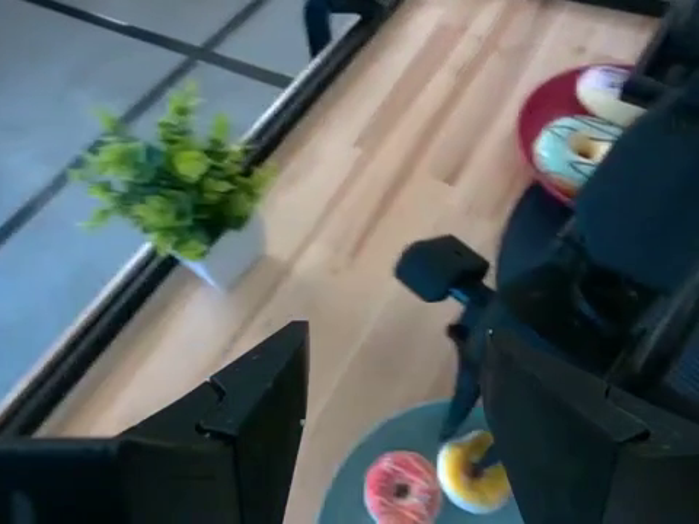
How far must I translate sideways so my jaws align with the pink donut @ [402, 486]? No need to be exact.

2 cm to the right

The gripper needs to line up with the yellow donut @ [479, 494]; what side-to-side move does that take? No need to be exact.

6 cm to the right

distance gripper fingertips→the grey-green plate @ [408, 431]? No need to be exact.

About 24 cm

Distance the end effector must still advance to come level with the yellow donut @ [479, 494]? No need to be exact.

About 13 cm

remaining gripper advance to the pink donut @ [402, 486]? No need to be exact.

About 14 cm

